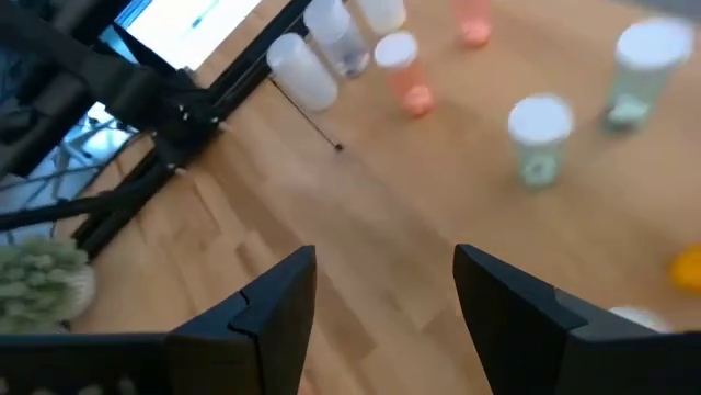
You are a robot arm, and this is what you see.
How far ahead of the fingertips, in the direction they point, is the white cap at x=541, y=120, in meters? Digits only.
0.070
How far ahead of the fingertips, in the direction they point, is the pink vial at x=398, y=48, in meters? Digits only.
0.142
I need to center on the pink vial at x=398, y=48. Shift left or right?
right
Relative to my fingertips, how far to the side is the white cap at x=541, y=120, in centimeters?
7.4 right
